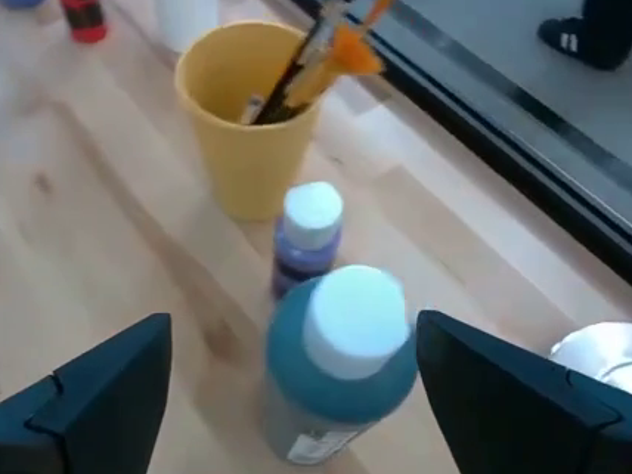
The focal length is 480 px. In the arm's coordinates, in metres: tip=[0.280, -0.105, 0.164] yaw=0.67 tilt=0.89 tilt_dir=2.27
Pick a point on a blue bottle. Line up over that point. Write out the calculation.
Blue bottle: at (340, 346)
Going straight down, the gripper lands at: (299, 387)
Error right in the image ≈ 0.010 m
Error up in the image ≈ 0.004 m
Image right, in the arm's axes = (cos(yaw), sin(yaw)) = (cos(0.67), sin(0.67)) = (0.784, 0.621)
Image up, in the arm's axes = (-sin(yaw), cos(yaw)) = (-0.621, 0.784)
Move = error right * image right + error up * image up = 0.010 * (0.784, 0.621) + 0.004 * (-0.621, 0.784) = (0.005, 0.009) m
Goal = tip + move = (0.280, -0.105) + (0.005, 0.009) = (0.285, -0.096) m
Distance to move = sqrt(0.005^2 + 0.009^2) = 0.010 m
Already lined up (within 0.02 m)? 0.010 < 0.02, so yes
